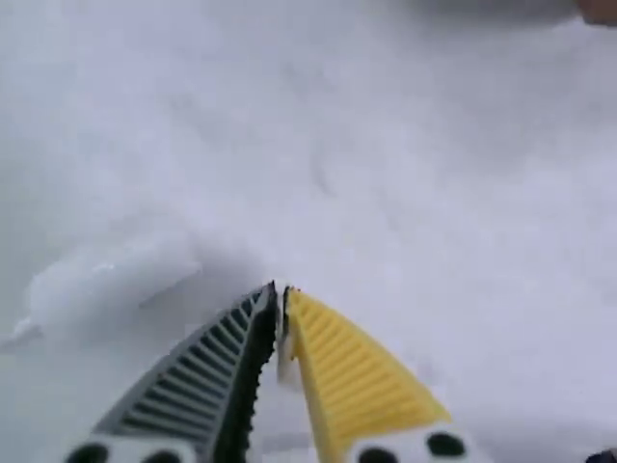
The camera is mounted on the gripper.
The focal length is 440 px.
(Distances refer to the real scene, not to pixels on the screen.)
Can you measure the spot at pixel x=25, y=130 to the spot at pixel x=505, y=360? Use a full sentence. Between the spot at pixel x=25, y=130 and the spot at pixel x=505, y=360, the distance is 6.5 inches.
Could you check which is nearer to the camera, the spot at pixel x=505, y=360 or the spot at pixel x=191, y=220? Use a full sentence. Looking at the spot at pixel x=505, y=360 and the spot at pixel x=191, y=220, the camera sits closer to the spot at pixel x=191, y=220.
How far into the scene is the spot at pixel x=488, y=299, counting from the camera? Use a full sentence. Looking through the camera, the spot at pixel x=488, y=299 is about 5.6 inches away.
How much distance lies between the spot at pixel x=507, y=97 and the spot at pixel x=43, y=271, point to point? Use a full sentence. Between the spot at pixel x=507, y=97 and the spot at pixel x=43, y=271, the distance is 5.5 inches.
